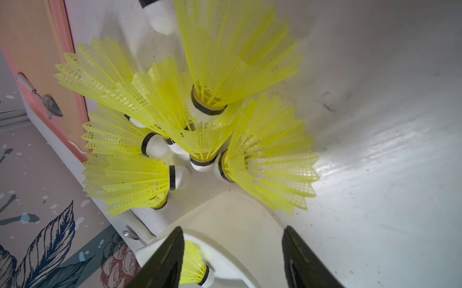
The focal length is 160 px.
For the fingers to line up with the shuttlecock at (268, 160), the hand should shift 2.8 cm right.
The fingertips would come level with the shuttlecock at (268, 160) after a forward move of 4.1 cm.
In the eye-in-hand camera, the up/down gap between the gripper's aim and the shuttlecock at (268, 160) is 2.3 cm up.
